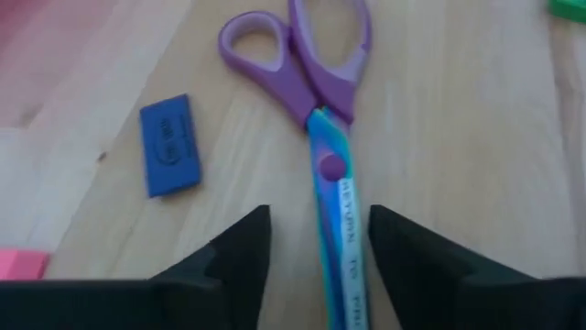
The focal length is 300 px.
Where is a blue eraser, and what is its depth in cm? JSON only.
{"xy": [171, 157], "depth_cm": 12.1}
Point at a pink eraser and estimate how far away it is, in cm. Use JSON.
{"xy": [23, 264], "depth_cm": 11.0}
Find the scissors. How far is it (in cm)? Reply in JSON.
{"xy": [318, 101], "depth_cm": 12.6}
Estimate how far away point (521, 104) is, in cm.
12.5
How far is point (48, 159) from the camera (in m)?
0.133
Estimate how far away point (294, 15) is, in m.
0.144
